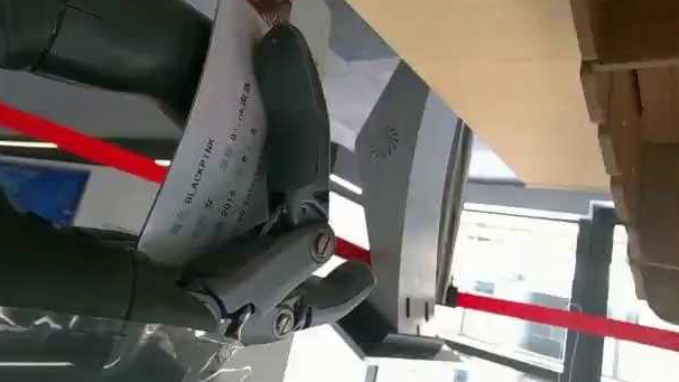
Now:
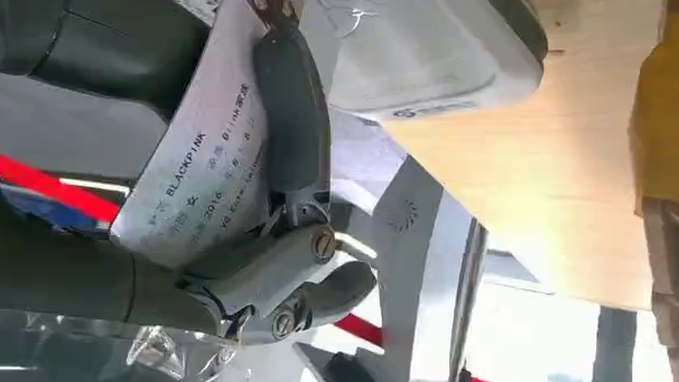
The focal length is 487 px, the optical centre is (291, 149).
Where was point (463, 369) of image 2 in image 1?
[450, 286]
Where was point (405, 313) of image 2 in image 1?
[390, 238]
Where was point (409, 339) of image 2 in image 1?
[396, 262]
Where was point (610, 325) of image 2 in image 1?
[588, 239]
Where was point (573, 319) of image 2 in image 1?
[553, 240]
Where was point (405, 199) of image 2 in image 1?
[386, 126]
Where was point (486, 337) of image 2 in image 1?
[472, 264]
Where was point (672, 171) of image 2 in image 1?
out of view
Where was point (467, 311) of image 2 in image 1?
[451, 233]
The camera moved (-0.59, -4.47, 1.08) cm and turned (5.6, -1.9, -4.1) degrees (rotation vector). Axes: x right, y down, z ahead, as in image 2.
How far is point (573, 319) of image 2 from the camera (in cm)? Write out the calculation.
Match in image 1: (553, 240)
Lens distortion: small
Without the rotation = (553, 240) rotated by (-5.6, 1.9, 4.1) degrees = (572, 313)
Disparity in y = 313 − 319 = -6 px, too small to triangulate
Estimated depth ≈ 301.8 cm
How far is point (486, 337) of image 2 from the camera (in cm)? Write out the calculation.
Match in image 1: (472, 264)
Lens distortion: small
Without the rotation = (472, 264) rotated by (-5.6, 1.9, 4.1) degrees = (486, 331)
Disparity in y = 331 − 337 = -6 px, too small to triangulate
Estimated depth ≈ 327.6 cm
